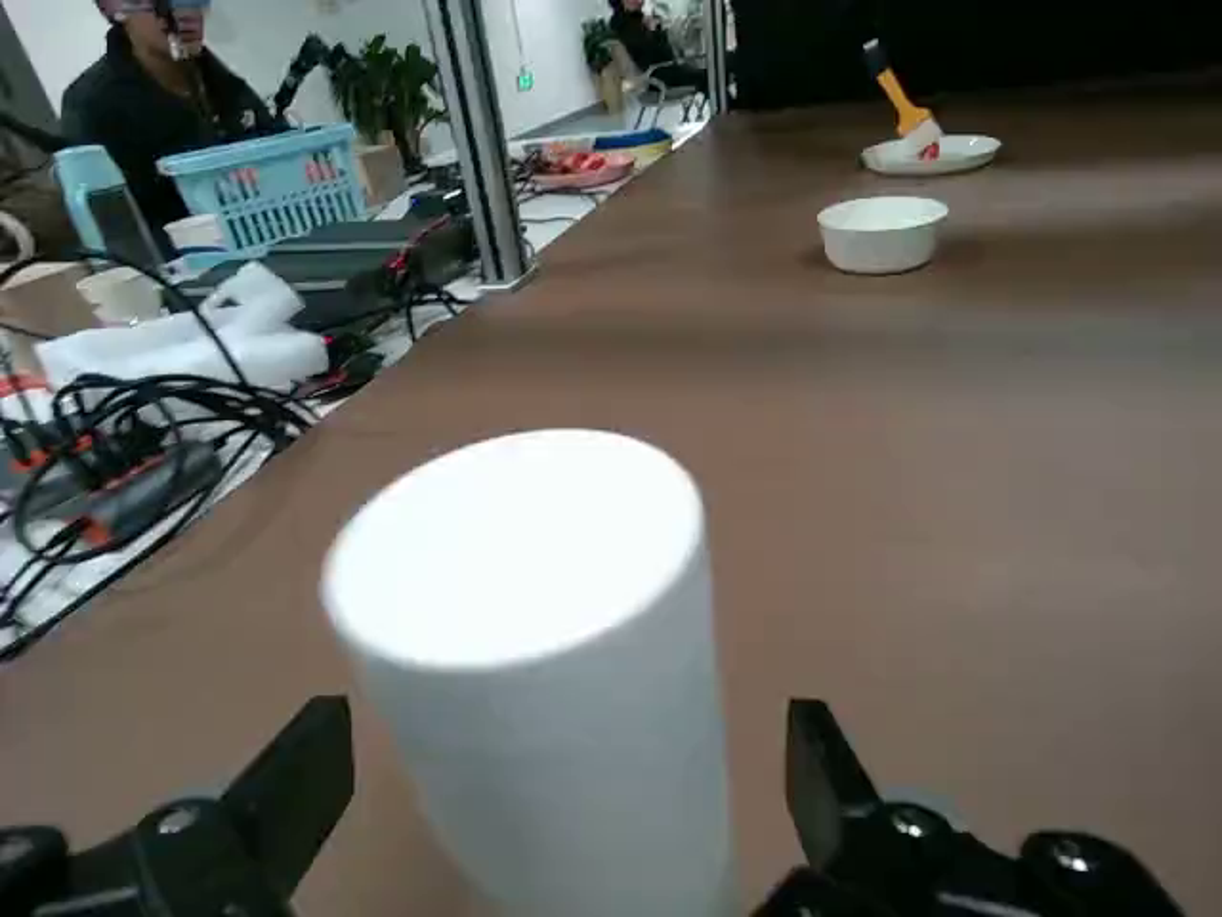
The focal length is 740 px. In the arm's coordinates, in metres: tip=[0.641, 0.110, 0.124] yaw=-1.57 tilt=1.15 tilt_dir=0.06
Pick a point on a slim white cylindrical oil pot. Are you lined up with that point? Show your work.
Slim white cylindrical oil pot: pixel (539, 671)
Going straight down, the gripper lands at: (575, 709)
Gap right in the image ≈ 0.007 m (measured in the arm's xy plane; from this camera angle, the point appears left of the landing spot)
Gap up in the image ≈ -0.039 m (measured in the arm's xy plane; from this camera angle, the point appears above the landing spot)
Image right, in the arm's axes = (cos(yaw), sin(yaw)) = (cos(-1.57), sin(-1.57)) = (0.001, -1.000)
Image up, in the arm's axes = (-sin(yaw), cos(yaw)) = (1.000, 0.001)
Move = gap right × image right + gap up × image up = 0.007 × (0.001, -1.000) + (-0.039) × (1.000, 0.001) = (-0.039, -0.007) m
Target = tip + move = (0.641, 0.110) + (-0.039, -0.007) = (0.602, 0.103) m
Distance to move = √((-0.039)² + (-0.007)²) = 0.040 m
Lined up (within 0.02 m)? 0.040 ≥ 0.02, so no
